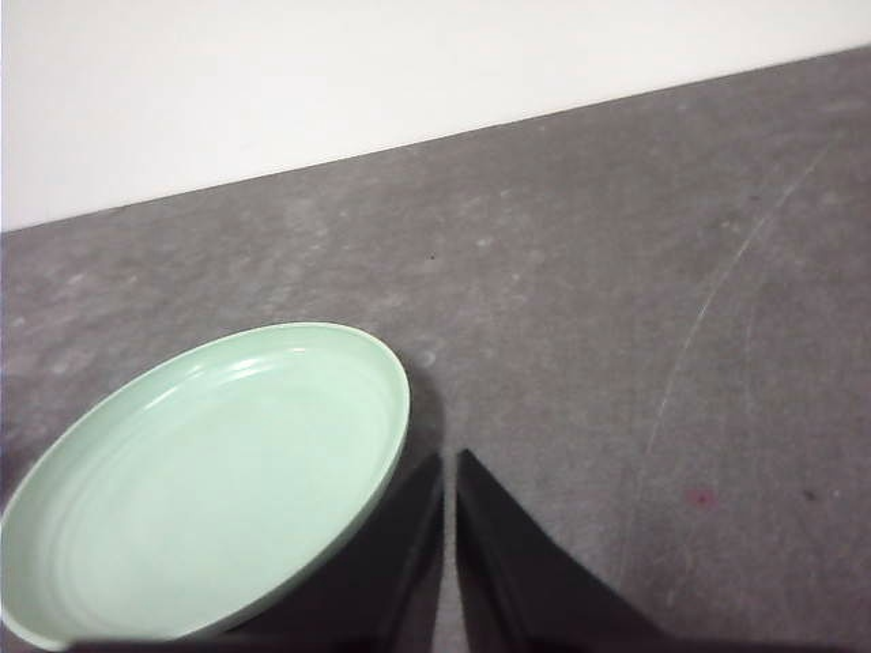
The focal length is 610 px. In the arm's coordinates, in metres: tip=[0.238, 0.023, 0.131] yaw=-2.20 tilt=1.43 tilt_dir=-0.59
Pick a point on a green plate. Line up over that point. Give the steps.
Green plate: pixel (206, 482)
Going straight down, the gripper lands: below the picture
Error right in the picture ≈ -0.156 m
Error up in the picture ≈ 0.138 m
Picture right, in the arm's axes = (cos(yaw), sin(yaw)) = (cos(-2.20), sin(-2.20)) = (-0.589, -0.808)
Picture up, in the arm's axes = (-sin(yaw), cos(yaw)) = (0.808, -0.589)
Move = error right × picture right + error up × picture up = -0.156 × (-0.589, -0.808) + 0.138 × (0.808, -0.589) = (0.203, 0.045) m
Goal = tip + move = (0.238, 0.023) + (0.203, 0.045) = (0.441, 0.068) m
Distance to move = √(0.203² + 0.045²) = 0.208 m
Already lined up (within 0.02 m)? 0.208 ≥ 0.02, so no
